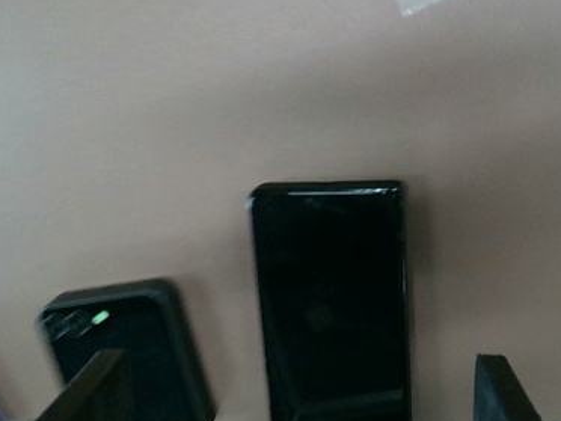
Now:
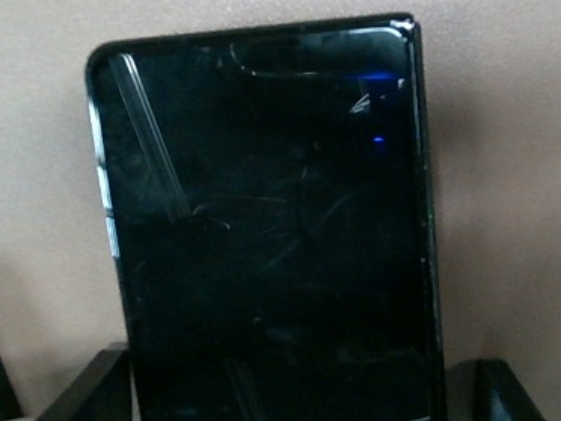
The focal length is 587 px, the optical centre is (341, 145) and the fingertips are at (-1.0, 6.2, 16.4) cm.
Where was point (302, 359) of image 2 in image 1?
[322, 328]
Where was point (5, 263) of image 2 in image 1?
[198, 282]
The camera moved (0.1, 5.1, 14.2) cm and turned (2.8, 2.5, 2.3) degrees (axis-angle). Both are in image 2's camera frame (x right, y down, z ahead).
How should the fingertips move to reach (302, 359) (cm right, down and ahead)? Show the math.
In image 1: (322, 328)
Lens distortion: too large to triangulate
Depth ~ 12.7 cm
Right of the camera = (x - centre x) * depth / focal length = (302 - 341) * 12.7 / 587 = -0.8 cm
Down from the camera = (y - centre y) * depth / focal length = (359 - 145) * 12.7 / 587 = 4.6 cm
From the fingertips = (right, down, depth) - fingertips = (-0.8, 4.6, 12.7) - (-1.0, 6.2, 16.4) = (0.2, -1.6, -3.7) cm
Would closing now pinch that exact spot? no
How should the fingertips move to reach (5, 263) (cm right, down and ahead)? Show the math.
In image 1: (198, 282)
Lens distortion: small
Corrected for the turn = (198, 282) rotated by (-2.8, -2.5, -2.3) degrees = (175, 321)
Shift in x = 175 - 5 = 170 px
Pixels from centre = 175 - 341 = -166 px
Depth = (focal length * move right - pixels from centre * move ahead) / shift = (587 * 0.1 - (-166) * 14.2) / 170 = (58.7 - (-2357.2)) / 170 = 2415.9 / 170 = 14.2 cm
Right of the camera = (x - centre x) * depth / focal length = (5 - 341) * 14.2 / 587 = -8.1 cm
Down from the camera = (y - centre y) * depth / focal length = (263 - 145) * 14.2 / 587 = 2.9 cm
From the fingertips = (right, down, depth) - fingertips = (-8.1, 2.9, 14.2) - (-1.0, 6.2, 16.4) = (-7.1, -3.3, -2.2) cm
Would closing now pinch that exact spot? no
